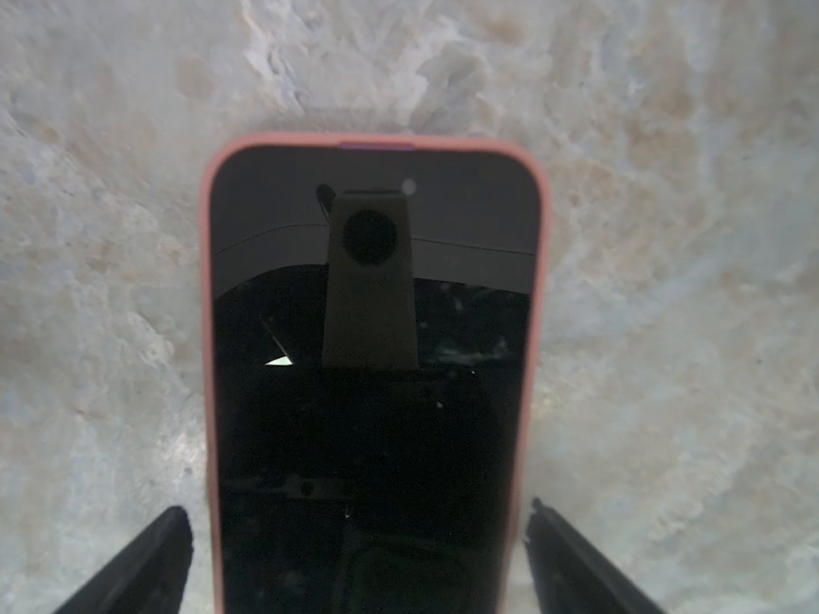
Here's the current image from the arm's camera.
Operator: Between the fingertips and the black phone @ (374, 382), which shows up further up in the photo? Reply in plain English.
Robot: In the photo, the black phone @ (374, 382) appears further up.
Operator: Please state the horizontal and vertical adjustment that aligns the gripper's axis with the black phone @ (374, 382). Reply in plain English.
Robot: You'd move 0.2 inches right and 1.3 inches up.
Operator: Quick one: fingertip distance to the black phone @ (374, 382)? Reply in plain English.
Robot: I estimate 1.4 inches.
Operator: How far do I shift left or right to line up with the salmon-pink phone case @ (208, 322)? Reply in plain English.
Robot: Probably 1.3 inches left.
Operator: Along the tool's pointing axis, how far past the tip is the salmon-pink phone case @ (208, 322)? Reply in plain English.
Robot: Still 0.7 inches.
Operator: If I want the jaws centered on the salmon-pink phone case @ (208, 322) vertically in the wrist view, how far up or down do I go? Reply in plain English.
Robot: Looks like 1.8 inches up.
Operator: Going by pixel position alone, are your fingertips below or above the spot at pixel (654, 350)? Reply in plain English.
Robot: In the shot, the fingertips are below the spot at pixel (654, 350).
